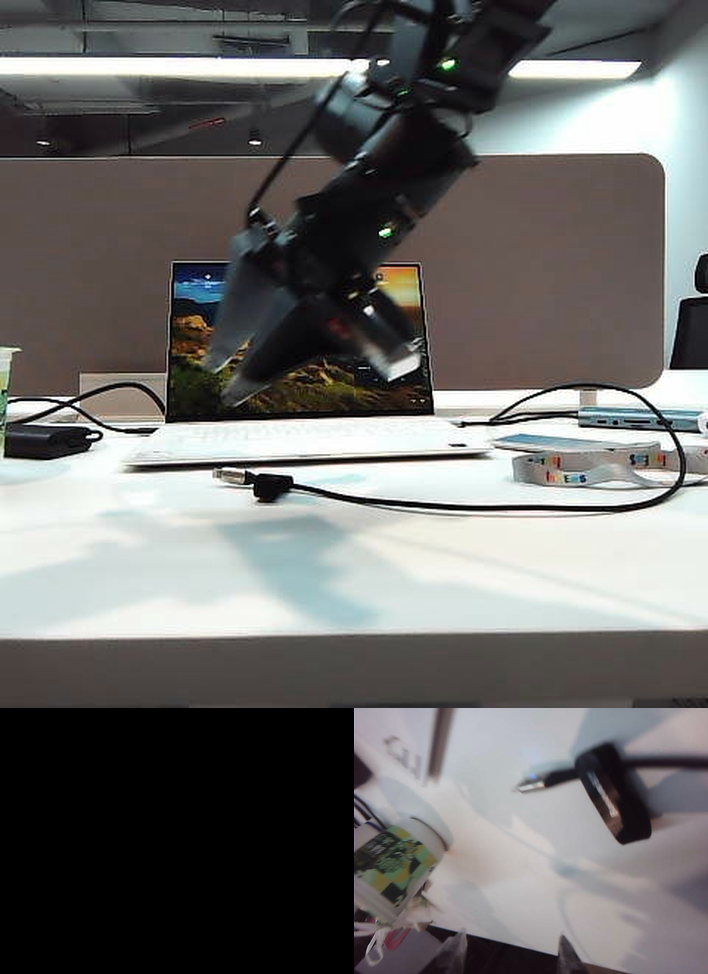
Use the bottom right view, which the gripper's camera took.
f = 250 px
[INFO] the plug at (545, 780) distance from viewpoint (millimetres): 125
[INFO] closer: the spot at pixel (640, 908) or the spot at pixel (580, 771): spot at pixel (580, 771)
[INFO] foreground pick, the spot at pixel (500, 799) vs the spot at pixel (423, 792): spot at pixel (500, 799)
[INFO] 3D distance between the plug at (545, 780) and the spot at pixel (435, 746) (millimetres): 85
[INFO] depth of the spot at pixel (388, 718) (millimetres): 157
